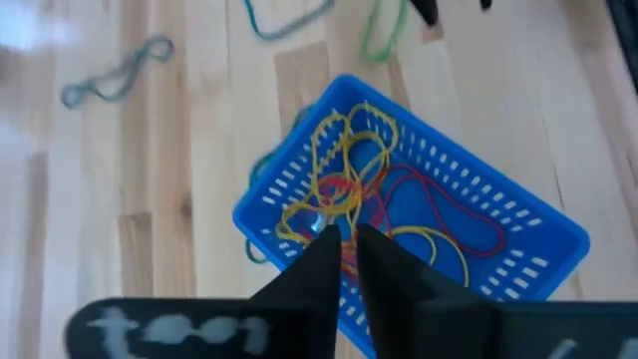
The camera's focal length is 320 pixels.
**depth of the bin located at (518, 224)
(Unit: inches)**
7 inches.

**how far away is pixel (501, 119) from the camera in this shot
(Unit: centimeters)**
22 centimeters.

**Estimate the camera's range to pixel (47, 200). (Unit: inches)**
13 inches.

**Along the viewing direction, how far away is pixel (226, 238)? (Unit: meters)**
0.26 meters.

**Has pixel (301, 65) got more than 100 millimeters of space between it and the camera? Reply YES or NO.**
YES.

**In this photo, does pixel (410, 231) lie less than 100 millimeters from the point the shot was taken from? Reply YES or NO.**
NO.

